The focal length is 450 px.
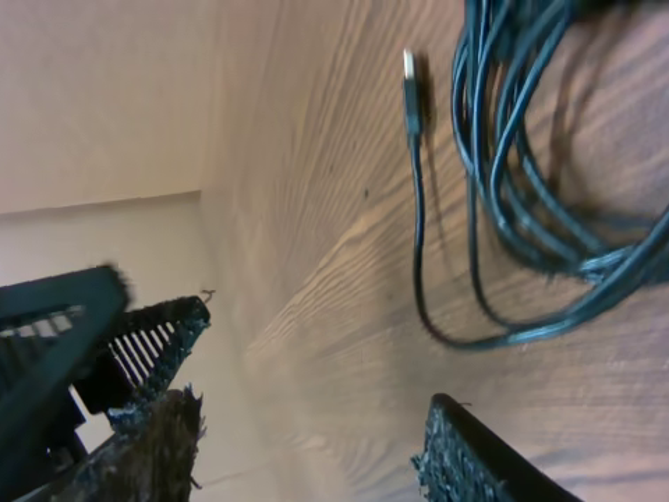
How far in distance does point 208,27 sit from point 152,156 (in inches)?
13.07

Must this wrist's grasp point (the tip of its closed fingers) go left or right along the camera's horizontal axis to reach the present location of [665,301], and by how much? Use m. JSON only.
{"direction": "right", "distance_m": 0.113}

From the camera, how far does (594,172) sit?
0.544 ft

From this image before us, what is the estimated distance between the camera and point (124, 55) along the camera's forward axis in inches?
23.54

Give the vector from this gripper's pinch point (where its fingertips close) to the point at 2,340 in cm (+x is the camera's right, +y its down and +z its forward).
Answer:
(-9.7, -0.7, 3.8)

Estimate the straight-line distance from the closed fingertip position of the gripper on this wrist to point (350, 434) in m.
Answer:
0.38

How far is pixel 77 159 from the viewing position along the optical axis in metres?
0.79

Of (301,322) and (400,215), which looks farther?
(301,322)

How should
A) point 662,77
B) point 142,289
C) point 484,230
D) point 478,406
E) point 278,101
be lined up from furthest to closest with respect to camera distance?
point 142,289 > point 278,101 > point 478,406 > point 484,230 > point 662,77

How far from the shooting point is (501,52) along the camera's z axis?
0.587 ft

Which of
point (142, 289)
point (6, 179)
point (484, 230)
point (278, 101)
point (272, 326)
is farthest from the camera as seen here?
point (142, 289)

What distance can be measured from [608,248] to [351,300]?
9.23 inches

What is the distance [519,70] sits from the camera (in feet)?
0.57

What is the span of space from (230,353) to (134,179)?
0.42 meters

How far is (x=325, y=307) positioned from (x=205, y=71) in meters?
0.44

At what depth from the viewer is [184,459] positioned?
0.08m

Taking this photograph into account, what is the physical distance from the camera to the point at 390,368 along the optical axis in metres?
0.34

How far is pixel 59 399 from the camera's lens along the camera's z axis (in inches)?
5.03

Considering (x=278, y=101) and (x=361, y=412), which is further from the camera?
(x=278, y=101)

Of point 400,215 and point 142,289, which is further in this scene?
point 142,289

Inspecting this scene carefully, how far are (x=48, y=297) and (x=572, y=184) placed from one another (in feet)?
0.61

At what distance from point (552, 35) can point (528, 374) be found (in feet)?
0.48

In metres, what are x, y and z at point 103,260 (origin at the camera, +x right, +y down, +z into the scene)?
(-0.518, 0.020, 0.990)

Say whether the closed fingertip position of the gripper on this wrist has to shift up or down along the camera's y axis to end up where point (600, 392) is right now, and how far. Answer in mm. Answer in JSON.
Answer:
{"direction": "down", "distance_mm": 22}

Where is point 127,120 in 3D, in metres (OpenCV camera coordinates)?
(-0.341, -0.215, 0.727)

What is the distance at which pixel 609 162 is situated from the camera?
0.16m

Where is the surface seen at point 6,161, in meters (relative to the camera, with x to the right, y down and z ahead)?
(-0.554, -0.152, 0.733)
